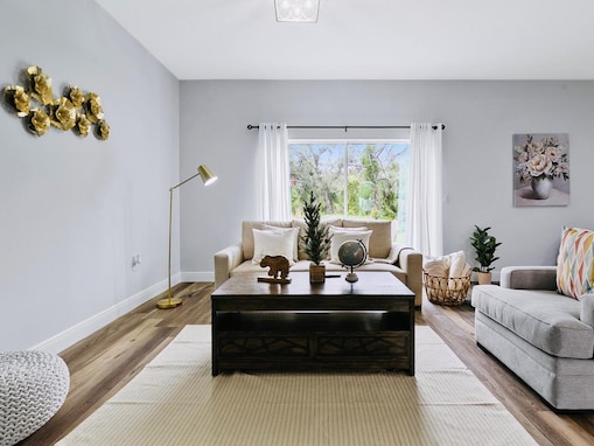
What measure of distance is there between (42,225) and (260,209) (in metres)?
2.75

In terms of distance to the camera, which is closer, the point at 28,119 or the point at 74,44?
the point at 28,119

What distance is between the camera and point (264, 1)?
3114 millimetres

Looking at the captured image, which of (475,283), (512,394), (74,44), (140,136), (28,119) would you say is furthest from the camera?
(475,283)

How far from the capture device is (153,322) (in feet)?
11.3

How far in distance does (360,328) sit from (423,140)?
3.35m

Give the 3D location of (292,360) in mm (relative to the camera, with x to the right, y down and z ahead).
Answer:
(-25, 821, 2297)

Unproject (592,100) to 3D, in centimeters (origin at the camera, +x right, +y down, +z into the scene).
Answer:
(392, -162, 489)

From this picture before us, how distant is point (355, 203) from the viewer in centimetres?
518

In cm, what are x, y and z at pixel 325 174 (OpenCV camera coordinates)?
(39, -67, 519)

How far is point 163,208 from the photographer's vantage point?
15.4ft

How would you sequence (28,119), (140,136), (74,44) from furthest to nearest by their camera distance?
(140,136)
(74,44)
(28,119)

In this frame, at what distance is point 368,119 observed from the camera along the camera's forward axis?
5024 mm

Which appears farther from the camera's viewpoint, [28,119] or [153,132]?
[153,132]

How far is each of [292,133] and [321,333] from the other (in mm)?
3370

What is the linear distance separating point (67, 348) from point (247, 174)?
2.97m

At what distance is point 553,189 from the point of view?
4.92m

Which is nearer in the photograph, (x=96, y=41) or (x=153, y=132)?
(x=96, y=41)

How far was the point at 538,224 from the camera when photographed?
497 cm

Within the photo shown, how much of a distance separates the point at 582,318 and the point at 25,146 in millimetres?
3350

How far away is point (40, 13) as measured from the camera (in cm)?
259

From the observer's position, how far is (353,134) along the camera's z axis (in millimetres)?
5054

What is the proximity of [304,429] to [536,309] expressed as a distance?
1390 mm
